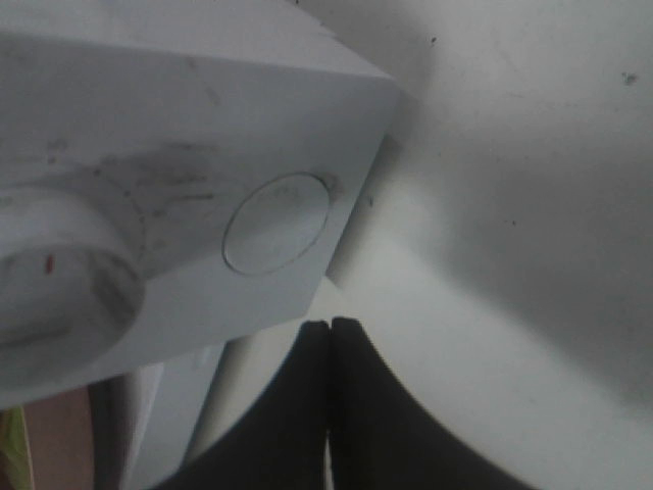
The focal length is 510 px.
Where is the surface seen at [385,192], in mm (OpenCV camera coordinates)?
(20, -11, 175)

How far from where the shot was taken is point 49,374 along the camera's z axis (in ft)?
0.33

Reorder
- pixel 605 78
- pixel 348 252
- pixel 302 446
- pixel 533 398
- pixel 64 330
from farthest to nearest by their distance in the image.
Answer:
pixel 348 252, pixel 533 398, pixel 605 78, pixel 64 330, pixel 302 446

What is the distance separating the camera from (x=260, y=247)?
143 millimetres

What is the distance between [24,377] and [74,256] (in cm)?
2.8

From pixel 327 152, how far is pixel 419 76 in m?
0.05

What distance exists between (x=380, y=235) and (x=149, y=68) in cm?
10.4

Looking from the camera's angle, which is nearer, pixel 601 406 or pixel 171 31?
pixel 171 31

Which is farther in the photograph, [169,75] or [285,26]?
[285,26]

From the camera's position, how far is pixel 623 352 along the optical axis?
0.12m

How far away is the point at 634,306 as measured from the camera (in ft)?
0.40

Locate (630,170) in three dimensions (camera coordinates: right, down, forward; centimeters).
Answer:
(7.0, -1.3, 11.9)

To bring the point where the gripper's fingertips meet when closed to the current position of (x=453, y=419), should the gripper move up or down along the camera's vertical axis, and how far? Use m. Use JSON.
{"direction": "down", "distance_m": 0.030}

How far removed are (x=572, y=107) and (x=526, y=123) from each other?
0.039 ft

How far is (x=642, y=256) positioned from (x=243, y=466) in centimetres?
10.2

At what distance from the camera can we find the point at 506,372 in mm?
147

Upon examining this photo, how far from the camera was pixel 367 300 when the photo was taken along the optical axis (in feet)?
0.61

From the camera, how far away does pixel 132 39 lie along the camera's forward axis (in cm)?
9.3

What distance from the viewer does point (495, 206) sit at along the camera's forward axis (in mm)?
145

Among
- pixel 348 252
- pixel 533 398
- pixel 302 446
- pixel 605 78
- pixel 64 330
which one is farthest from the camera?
pixel 348 252

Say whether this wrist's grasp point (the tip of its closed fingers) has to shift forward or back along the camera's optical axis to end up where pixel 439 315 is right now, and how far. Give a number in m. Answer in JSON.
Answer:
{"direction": "forward", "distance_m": 0.042}

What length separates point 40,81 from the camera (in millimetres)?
83

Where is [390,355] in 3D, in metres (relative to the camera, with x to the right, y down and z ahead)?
(0.023, 0.046, 0.180)

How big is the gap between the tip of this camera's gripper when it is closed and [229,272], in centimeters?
3.9

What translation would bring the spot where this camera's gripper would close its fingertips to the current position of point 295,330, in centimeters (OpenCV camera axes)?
(-1.3, 1.3, 9.3)

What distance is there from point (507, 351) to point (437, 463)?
9.1 centimetres

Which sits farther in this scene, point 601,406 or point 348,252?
point 348,252
